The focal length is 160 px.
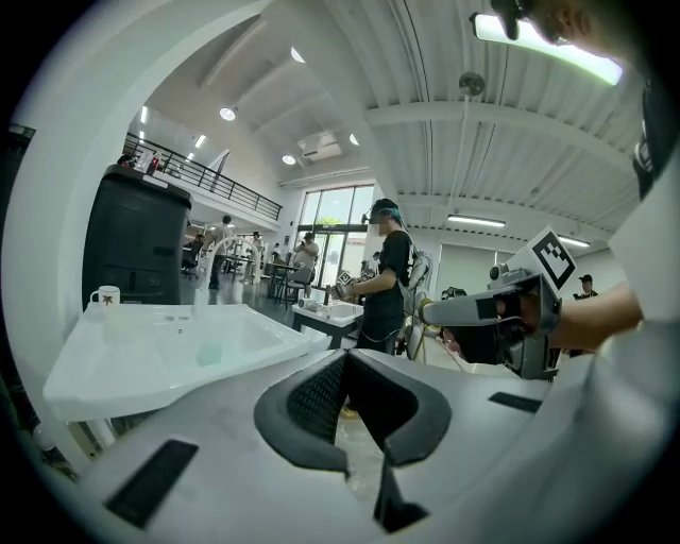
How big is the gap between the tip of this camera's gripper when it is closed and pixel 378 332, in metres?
0.859

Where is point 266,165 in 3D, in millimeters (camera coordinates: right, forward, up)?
(-3191, 5561, 4444)

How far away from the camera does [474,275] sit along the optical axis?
3839 millimetres

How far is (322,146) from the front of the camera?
4.573m

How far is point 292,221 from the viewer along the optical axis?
6.494 meters

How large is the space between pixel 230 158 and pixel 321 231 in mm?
4389

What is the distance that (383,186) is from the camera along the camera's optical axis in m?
2.510

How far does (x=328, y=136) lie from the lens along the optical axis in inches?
161.94

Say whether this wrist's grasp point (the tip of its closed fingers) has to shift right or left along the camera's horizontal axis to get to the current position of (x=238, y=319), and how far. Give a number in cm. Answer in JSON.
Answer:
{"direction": "left", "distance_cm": 47.2}

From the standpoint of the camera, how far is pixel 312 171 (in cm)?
564.0

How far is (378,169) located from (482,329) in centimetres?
251.7

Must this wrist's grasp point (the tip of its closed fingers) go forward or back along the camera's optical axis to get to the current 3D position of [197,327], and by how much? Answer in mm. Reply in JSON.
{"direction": "forward", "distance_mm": 350}

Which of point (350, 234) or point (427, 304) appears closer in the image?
point (427, 304)

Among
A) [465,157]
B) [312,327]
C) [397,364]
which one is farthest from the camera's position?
[465,157]

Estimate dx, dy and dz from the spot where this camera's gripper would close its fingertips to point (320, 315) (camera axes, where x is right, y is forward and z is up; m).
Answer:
(-0.149, 0.861, -0.216)

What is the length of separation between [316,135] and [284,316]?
5408 millimetres

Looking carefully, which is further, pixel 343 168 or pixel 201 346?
pixel 343 168

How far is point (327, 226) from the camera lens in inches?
238.59

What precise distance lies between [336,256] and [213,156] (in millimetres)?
5717

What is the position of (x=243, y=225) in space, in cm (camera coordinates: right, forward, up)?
(-401.2, 575.3, 187.2)

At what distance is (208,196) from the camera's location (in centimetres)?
406.8

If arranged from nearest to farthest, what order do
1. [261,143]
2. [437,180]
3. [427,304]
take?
1. [427,304]
2. [437,180]
3. [261,143]

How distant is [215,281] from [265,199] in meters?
4.286

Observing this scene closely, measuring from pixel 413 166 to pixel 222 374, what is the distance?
115.79 inches

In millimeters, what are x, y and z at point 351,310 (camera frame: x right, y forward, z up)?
(64, 1224, -304)

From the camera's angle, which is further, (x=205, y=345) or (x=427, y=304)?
(x=205, y=345)

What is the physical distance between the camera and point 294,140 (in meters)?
4.626
